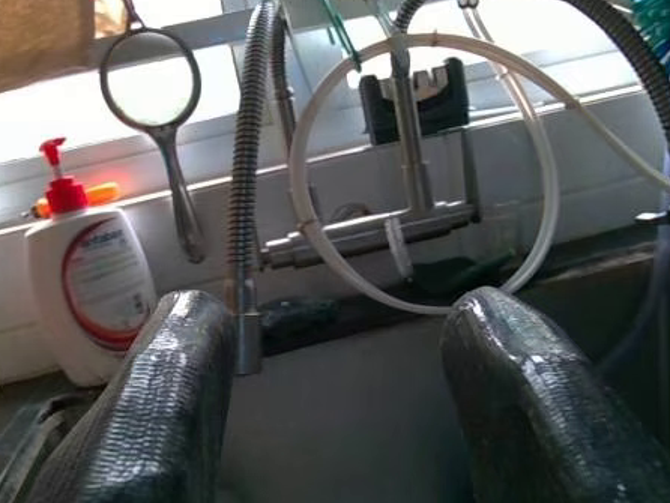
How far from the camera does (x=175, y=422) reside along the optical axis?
2.47 inches

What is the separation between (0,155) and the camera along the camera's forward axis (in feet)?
1.743

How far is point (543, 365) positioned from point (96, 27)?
49.2cm

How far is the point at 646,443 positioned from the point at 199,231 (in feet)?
1.526

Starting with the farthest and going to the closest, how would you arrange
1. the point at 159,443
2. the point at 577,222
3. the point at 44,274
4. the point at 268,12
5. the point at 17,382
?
the point at 577,222
the point at 17,382
the point at 44,274
the point at 268,12
the point at 159,443

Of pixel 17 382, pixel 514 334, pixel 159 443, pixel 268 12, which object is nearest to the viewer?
pixel 159 443

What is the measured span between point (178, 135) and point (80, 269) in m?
0.172

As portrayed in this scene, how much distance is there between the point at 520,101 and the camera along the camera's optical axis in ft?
1.747

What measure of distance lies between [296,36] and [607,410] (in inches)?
17.38

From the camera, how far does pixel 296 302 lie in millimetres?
487

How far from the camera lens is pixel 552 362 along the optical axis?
7.3 centimetres

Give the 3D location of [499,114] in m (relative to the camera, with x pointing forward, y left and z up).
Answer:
(0.545, -0.143, 0.120)

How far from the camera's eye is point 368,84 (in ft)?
1.722

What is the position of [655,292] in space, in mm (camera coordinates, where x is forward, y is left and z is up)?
(522, -270, -35)

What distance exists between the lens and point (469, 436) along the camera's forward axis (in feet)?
0.285

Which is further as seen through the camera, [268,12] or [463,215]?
[463,215]

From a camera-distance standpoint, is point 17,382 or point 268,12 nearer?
point 268,12

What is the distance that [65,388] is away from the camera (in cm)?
45.3

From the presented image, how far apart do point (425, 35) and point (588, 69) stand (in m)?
0.251

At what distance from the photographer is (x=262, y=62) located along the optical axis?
0.342 m

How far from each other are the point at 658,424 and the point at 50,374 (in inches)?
21.12

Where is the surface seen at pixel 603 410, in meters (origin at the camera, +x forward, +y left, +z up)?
(0.065, -0.029, -0.017)

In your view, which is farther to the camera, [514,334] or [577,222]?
[577,222]
